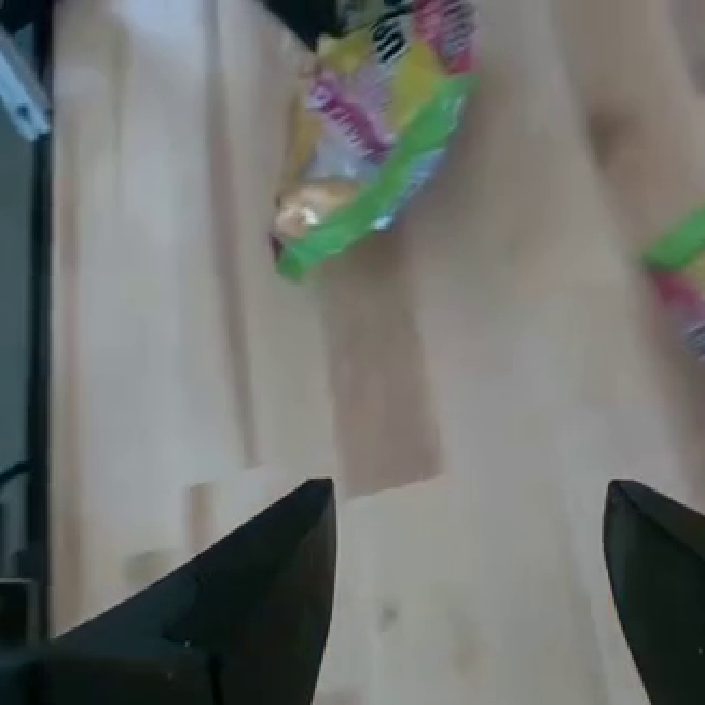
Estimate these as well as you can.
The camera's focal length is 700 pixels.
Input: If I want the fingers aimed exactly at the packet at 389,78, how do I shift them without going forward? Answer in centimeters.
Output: 1.9 left / 7.3 up
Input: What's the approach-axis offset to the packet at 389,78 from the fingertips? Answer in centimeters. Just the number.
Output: 17.6
